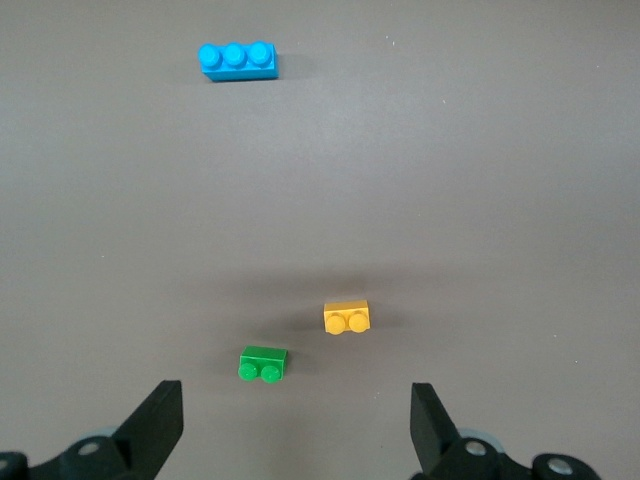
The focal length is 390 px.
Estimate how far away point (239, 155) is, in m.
0.53
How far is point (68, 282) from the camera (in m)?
0.57
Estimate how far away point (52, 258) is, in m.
0.57
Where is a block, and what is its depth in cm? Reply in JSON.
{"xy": [230, 62], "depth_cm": 47.5}
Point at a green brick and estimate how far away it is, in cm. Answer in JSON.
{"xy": [265, 362], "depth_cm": 53.0}
